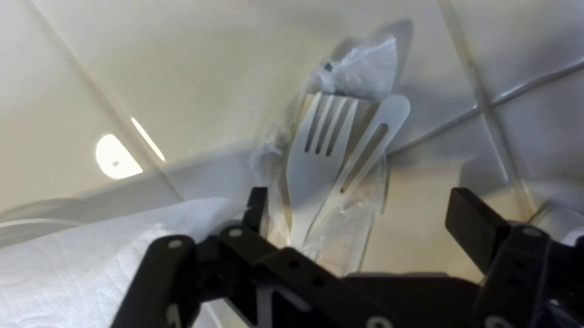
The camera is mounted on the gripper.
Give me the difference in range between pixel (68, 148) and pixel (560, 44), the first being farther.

approx. 2.9 centimetres

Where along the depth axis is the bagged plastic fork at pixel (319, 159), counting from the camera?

approx. 16.9 centimetres

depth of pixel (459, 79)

approx. 15.2 centimetres

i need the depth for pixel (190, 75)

approx. 15.8 centimetres

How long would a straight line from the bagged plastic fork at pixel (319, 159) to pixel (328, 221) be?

approx. 3.6 centimetres

